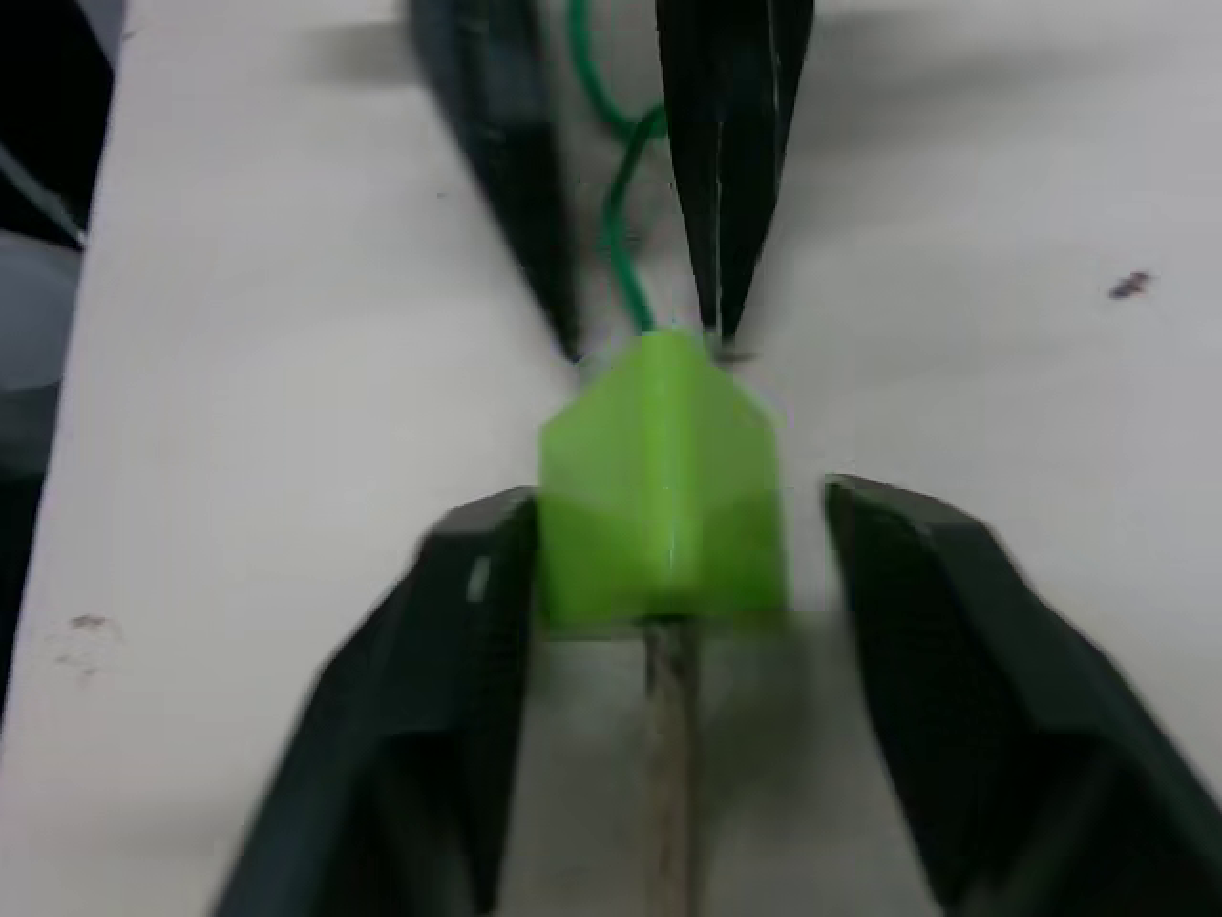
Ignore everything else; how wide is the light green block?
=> ~3.3 cm
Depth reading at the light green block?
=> ~8.1 cm
